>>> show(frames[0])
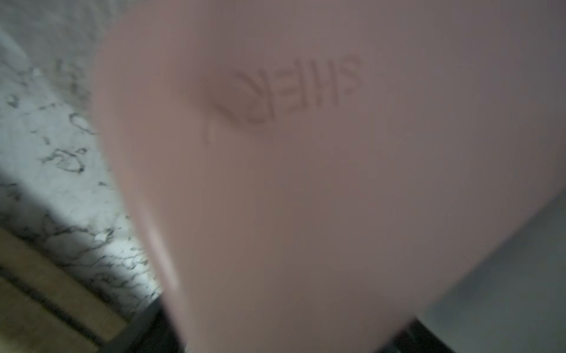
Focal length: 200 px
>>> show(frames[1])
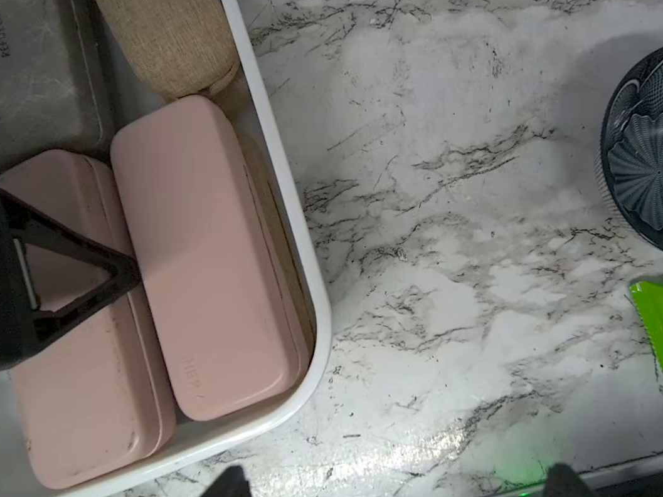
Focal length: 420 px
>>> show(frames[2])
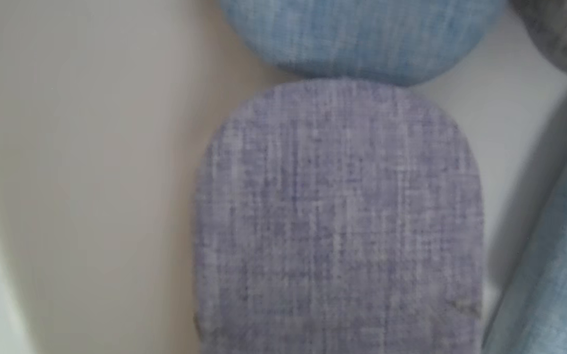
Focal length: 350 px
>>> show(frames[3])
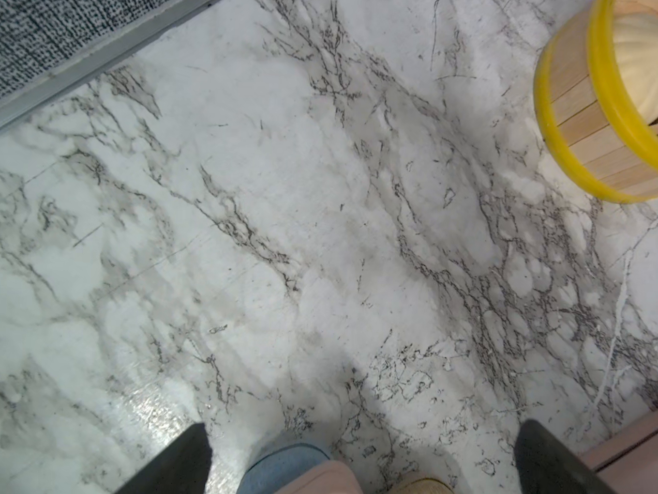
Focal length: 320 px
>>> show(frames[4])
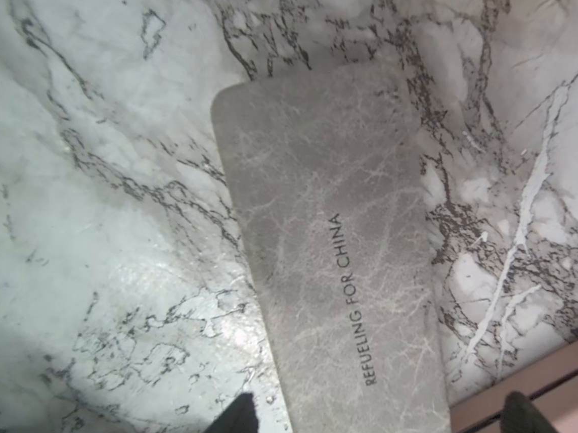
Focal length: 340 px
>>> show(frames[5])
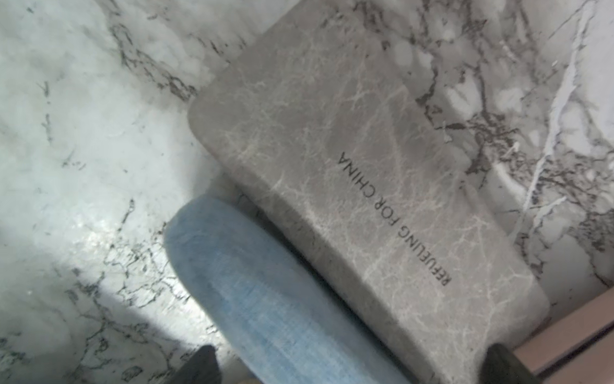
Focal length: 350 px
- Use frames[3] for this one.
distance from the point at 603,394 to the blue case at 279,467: 9.9 inches
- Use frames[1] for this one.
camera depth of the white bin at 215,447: 9.3 inches
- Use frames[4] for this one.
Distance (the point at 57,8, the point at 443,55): 5.7 inches
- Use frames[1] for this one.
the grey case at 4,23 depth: 10.9 inches
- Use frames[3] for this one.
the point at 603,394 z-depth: 9.4 inches
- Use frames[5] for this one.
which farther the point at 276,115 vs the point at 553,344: The point at 553,344
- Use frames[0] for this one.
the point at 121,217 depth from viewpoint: 3.9 inches
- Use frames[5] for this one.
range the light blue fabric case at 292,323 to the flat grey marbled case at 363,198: 1.8 inches
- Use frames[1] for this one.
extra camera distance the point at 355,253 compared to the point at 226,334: 2.3 inches
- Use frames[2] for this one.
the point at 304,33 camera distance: 2.5 inches
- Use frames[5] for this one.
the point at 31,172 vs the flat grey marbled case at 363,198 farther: The point at 31,172
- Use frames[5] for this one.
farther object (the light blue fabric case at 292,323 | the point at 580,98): The point at 580,98
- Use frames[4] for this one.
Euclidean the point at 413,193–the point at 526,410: 2.7 inches
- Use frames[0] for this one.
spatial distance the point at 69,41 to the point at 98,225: 3.0 inches
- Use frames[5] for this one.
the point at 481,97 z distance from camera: 6.0 inches
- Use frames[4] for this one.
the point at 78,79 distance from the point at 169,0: 1.7 inches
